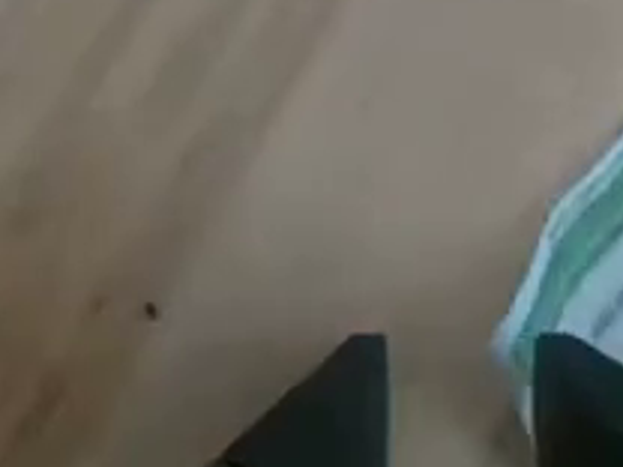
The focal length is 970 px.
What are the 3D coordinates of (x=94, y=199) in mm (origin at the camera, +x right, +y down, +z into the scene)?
(-23, -4, 105)

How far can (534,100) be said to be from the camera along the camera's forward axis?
0.411ft

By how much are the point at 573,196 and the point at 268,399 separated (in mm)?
49

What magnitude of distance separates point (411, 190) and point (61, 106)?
42 millimetres

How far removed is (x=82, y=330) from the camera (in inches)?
4.09

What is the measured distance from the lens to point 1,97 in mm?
102

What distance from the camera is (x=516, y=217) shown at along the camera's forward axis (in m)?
0.123

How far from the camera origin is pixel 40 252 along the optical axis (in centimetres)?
10.3

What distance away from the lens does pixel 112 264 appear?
105mm

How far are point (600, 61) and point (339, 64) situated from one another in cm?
3.9

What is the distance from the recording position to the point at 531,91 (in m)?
0.125

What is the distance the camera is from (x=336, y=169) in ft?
0.377

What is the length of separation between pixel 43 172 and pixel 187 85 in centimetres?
1.8

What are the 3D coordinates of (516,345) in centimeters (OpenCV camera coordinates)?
(2.6, 1.4, 12.3)

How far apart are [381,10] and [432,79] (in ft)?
0.035

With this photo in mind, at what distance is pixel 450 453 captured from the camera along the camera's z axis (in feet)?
0.390

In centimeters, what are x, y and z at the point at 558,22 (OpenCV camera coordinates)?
(3.3, -2.8, 12.7)

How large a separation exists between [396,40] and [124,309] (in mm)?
46
